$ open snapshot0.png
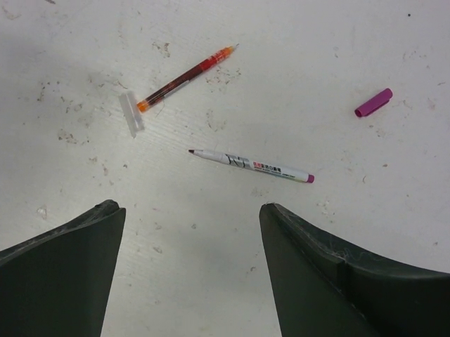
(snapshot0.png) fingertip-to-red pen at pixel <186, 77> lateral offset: 0.008 m left.
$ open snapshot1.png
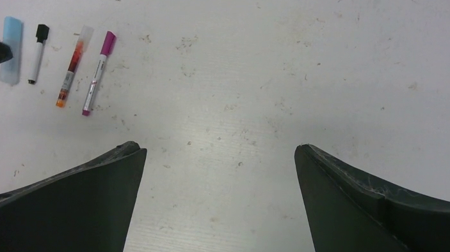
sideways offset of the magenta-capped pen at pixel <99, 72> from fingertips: 0.195 m left.
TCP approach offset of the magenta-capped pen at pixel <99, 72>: 0.251 m.
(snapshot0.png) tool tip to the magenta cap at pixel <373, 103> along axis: 0.180 m.
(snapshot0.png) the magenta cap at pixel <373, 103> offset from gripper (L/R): 0.193 m right.
